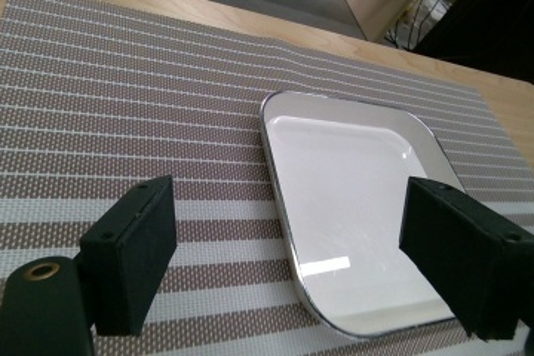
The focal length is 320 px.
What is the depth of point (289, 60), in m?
0.266
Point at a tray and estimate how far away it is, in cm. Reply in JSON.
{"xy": [347, 147], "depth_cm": 23.5}
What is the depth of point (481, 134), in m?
0.327
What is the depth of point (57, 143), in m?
0.156
